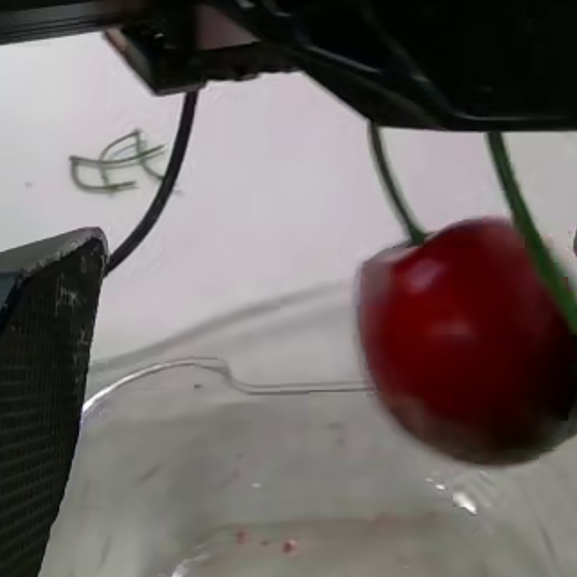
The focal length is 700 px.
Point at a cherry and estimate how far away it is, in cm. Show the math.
Position in the image: (468, 337)
Endpoints: (410, 248), (524, 452)
Apparent size = sqrt((524 - 410)^2 + (452 - 248)^2) = 234 px
Actual size ≈ 2.5 cm
Depth = focal length * actual size / apparent size = 700 * 2.5 / 234 = 7.5 cm
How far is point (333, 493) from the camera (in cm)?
24.1
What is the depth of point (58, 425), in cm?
7.8
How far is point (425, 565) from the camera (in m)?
0.23
